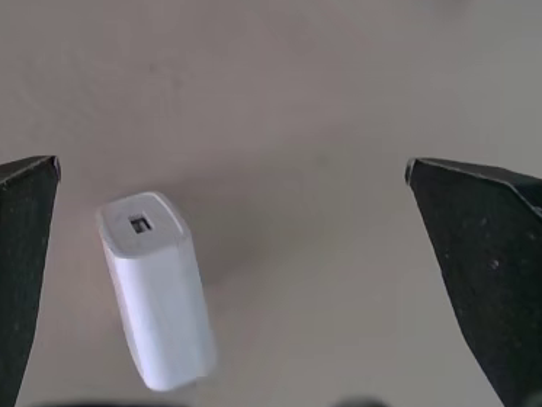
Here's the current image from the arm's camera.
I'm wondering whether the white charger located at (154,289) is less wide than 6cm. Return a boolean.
True
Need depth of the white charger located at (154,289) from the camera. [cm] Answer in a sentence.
The white charger located at (154,289) lies at roughly 16cm from the camera.
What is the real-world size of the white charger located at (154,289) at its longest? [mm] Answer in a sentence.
The maximum extent of the white charger located at (154,289) is roughly 61mm.
